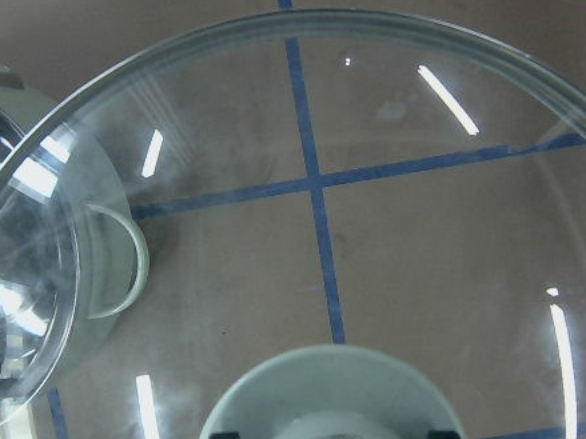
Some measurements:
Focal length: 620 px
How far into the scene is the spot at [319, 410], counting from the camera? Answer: 14.9 centimeters
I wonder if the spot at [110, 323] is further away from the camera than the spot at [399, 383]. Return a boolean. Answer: true
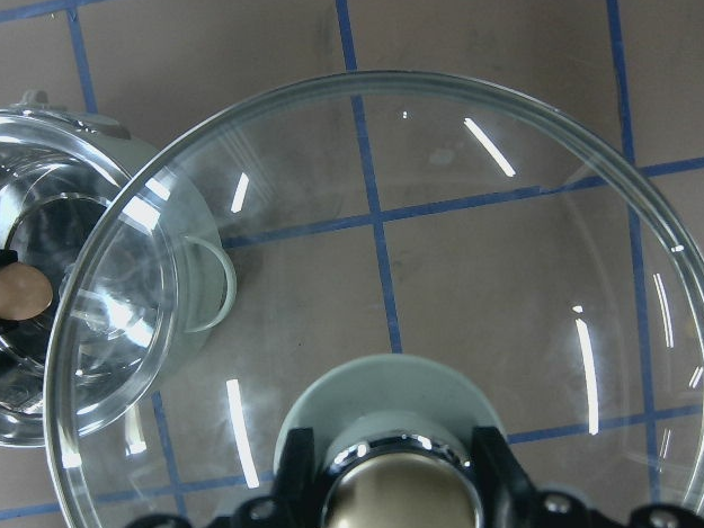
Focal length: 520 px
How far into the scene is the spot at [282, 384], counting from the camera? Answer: 50.7 centimeters
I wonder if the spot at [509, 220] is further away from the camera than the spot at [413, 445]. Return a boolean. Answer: true
